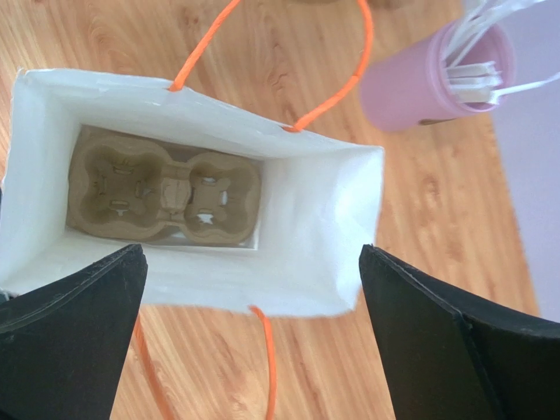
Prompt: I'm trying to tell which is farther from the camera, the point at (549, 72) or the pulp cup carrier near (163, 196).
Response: The point at (549, 72).

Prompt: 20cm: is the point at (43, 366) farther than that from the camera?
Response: No.

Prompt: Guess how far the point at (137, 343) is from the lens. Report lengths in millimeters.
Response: 458mm.

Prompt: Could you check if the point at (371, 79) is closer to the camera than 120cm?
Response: Yes.

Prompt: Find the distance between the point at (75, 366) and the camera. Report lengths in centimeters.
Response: 8.9cm.

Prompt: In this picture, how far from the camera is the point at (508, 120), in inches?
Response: 24.4in.

